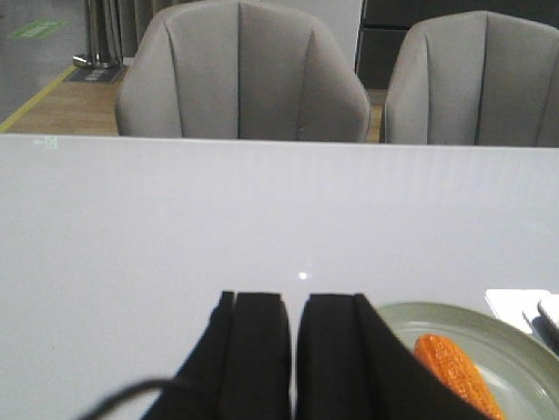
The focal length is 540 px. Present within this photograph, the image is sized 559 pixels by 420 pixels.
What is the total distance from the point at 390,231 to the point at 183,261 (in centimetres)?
24.7

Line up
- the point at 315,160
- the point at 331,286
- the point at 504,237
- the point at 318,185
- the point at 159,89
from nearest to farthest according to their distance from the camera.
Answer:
the point at 331,286 → the point at 504,237 → the point at 318,185 → the point at 315,160 → the point at 159,89

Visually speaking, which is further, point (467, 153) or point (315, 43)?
point (315, 43)

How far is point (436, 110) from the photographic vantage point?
3.783 feet

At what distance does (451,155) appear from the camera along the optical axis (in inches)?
34.10

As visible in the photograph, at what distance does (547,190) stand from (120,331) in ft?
1.99

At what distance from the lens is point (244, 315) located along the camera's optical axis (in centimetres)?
10.3

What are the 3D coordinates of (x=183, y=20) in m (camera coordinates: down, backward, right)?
(-0.367, -1.060, -0.186)

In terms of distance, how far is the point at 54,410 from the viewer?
40.6 centimetres

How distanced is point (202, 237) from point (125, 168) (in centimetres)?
20.8

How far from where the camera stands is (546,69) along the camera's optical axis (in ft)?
3.70

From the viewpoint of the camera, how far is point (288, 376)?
0.09m

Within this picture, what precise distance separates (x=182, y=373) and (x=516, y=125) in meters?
1.22

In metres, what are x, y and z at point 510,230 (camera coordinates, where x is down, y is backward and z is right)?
(0.025, -0.665, 0.285)

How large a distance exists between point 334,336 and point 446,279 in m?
0.50

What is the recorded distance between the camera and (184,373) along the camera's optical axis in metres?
0.09

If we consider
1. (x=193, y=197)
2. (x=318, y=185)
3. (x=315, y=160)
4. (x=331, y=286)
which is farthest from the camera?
(x=315, y=160)

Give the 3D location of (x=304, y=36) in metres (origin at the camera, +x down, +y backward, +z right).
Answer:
(-0.348, -1.088, 0.050)

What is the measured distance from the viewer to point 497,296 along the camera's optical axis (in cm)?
54.7

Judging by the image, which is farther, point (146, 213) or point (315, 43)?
point (315, 43)

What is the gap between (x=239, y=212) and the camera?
67.0cm

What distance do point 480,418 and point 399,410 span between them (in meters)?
0.01
